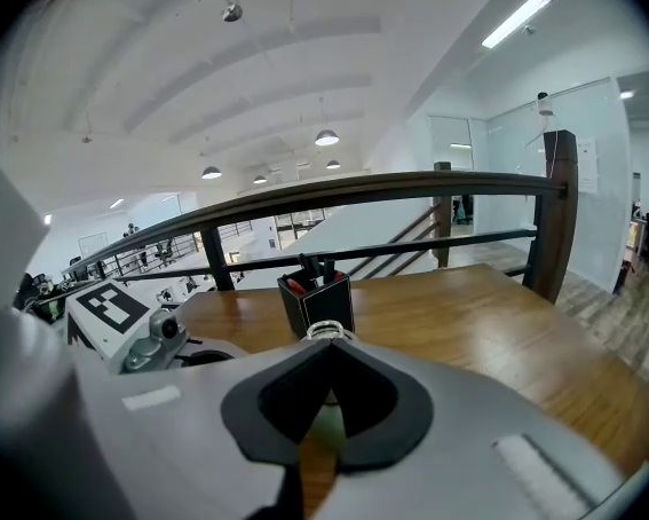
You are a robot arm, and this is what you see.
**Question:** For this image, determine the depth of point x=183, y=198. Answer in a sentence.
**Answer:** The depth at point x=183, y=198 is 445 centimeters.

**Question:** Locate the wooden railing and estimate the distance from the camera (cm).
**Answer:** x=424, y=188, 44 centimeters

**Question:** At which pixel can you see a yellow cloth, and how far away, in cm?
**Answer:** This photo doesn't show any yellow cloth.

